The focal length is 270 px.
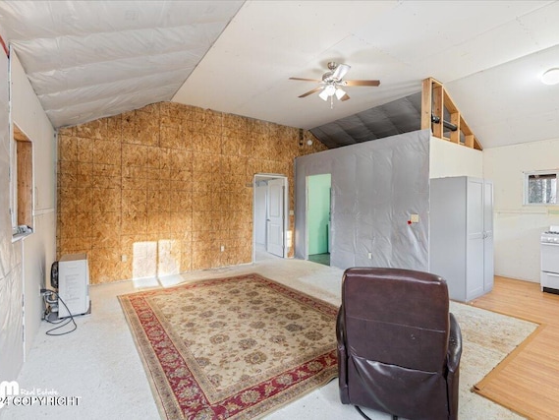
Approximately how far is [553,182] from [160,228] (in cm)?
721

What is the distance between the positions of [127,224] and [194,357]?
11.2 feet

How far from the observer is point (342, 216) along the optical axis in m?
5.79

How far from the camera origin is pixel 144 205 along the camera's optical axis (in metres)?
5.22

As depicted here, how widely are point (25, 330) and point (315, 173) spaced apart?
17.8 feet

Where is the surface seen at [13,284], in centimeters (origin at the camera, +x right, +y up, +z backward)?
(-207, -58, -221)

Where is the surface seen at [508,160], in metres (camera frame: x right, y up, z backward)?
(4.42, 0.95, -5.16)

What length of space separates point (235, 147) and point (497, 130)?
5160 mm

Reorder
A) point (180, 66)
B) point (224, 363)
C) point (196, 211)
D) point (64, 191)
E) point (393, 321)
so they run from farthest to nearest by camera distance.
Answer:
point (196, 211)
point (64, 191)
point (180, 66)
point (224, 363)
point (393, 321)

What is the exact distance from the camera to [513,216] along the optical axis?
203 inches

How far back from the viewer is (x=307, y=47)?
3384 mm

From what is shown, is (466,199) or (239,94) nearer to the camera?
(466,199)

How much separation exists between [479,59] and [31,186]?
18.4 feet

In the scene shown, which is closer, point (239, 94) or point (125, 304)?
point (125, 304)

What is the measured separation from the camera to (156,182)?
5.32 metres

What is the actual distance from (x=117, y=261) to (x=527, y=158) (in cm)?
771

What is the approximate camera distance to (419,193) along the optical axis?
434 cm

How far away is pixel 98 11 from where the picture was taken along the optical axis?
80.8 inches

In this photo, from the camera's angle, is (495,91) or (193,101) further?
(193,101)

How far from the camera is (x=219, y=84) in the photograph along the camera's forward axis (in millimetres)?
4541

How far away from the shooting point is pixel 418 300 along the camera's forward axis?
4.89ft

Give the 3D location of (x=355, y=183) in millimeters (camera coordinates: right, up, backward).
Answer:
(1531, 535, -5481)

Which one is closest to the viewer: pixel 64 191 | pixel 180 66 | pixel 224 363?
pixel 224 363
